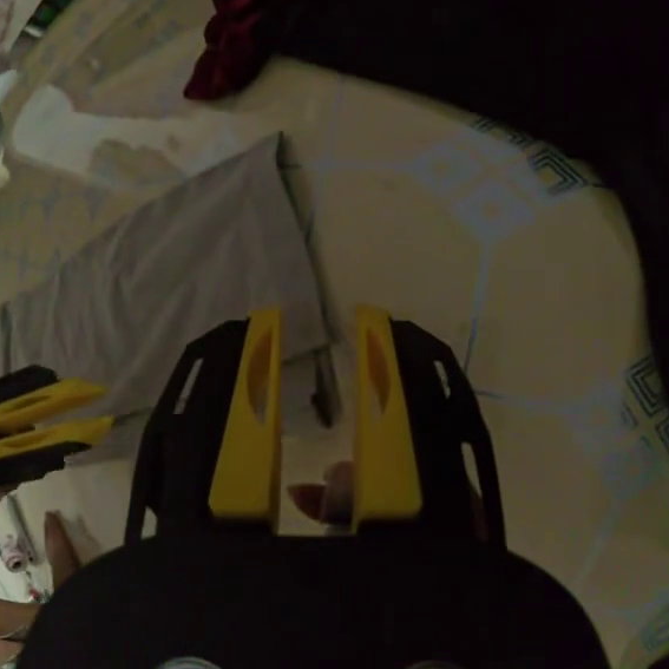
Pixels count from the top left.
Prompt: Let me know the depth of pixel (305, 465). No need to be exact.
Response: 17 cm

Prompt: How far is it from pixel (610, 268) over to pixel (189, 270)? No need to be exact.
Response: 23 cm

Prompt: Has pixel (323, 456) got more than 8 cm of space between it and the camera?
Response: Yep

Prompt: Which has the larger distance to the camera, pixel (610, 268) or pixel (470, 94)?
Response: Pixel (470, 94)

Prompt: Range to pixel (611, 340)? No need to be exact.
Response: 11 cm

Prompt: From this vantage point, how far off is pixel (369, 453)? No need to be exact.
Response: 7 cm

